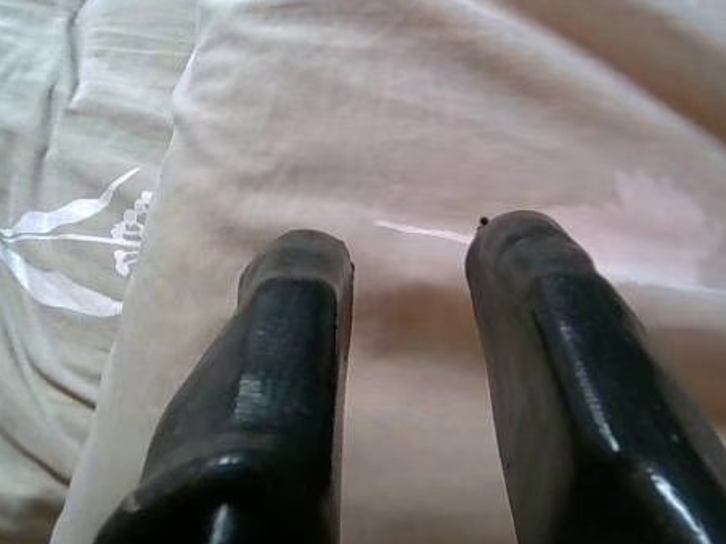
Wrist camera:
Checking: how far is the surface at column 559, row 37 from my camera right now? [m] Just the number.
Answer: 0.199
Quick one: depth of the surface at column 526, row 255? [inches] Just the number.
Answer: 3.2
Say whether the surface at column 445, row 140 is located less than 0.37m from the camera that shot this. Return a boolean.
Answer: true
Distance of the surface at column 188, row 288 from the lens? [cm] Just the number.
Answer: 19.8
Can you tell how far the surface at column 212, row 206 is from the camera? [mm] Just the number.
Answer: 199
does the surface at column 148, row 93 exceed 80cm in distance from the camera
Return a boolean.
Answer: false
